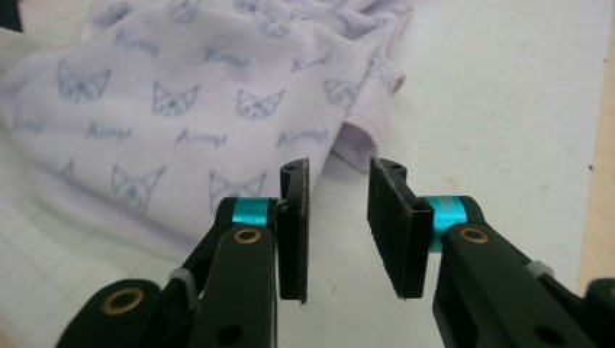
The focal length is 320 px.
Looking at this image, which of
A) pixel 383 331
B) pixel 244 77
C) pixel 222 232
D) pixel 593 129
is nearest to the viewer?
pixel 222 232

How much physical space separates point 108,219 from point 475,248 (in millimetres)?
188

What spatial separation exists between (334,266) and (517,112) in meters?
0.176

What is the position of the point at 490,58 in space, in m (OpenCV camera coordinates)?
(0.153, -0.096, 0.261)

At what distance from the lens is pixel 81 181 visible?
0.173 meters

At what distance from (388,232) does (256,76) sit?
0.401ft

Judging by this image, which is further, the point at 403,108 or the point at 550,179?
the point at 403,108

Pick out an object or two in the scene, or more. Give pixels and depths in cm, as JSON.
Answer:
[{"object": "cloth", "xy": [196, 109], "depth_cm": 16.9}]

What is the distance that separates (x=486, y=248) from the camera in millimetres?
64

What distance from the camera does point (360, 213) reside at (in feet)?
0.596

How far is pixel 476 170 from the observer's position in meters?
0.197

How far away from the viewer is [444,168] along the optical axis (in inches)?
7.82

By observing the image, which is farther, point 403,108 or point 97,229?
point 403,108

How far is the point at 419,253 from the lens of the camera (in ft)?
0.244

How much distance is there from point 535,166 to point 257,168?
175 mm

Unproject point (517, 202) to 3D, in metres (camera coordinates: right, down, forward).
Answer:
(0.123, 0.017, 0.183)

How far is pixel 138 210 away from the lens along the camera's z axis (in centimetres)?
16.5

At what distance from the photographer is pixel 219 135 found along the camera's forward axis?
0.525 feet
